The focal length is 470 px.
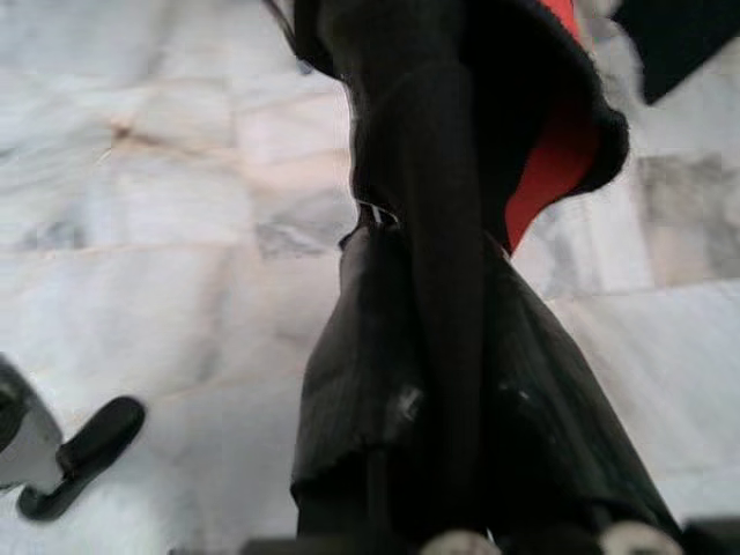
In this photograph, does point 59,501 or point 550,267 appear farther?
point 550,267

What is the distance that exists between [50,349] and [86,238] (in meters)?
0.21

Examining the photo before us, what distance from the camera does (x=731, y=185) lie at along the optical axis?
1.02 metres

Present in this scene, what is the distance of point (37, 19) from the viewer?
99.6 cm

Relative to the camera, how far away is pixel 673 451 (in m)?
0.80

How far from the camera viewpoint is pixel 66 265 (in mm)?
807

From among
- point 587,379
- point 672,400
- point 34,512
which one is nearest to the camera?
point 587,379

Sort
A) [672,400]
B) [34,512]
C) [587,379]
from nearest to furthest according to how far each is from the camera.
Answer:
[587,379]
[34,512]
[672,400]

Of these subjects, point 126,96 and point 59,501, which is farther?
point 126,96

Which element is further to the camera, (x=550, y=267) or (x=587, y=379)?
(x=550, y=267)

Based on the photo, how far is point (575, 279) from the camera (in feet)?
2.92

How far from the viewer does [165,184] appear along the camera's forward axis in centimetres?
88.5

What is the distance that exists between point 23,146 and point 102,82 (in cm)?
19.8

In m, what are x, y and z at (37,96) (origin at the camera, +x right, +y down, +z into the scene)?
(-0.663, -0.349, 0.926)

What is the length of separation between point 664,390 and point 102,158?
3.730 ft

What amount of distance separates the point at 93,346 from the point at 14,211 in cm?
31.6

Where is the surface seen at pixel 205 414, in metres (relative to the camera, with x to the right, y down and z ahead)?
(-0.258, 0.226, 0.728)

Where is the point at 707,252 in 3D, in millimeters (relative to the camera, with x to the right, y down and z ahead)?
(693, -37, 942)

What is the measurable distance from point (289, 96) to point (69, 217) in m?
0.49

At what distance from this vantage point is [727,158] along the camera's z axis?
105.2cm

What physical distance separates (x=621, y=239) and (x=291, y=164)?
0.68 meters

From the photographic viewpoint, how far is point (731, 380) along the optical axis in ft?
2.79

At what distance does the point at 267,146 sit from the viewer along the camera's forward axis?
3.083ft
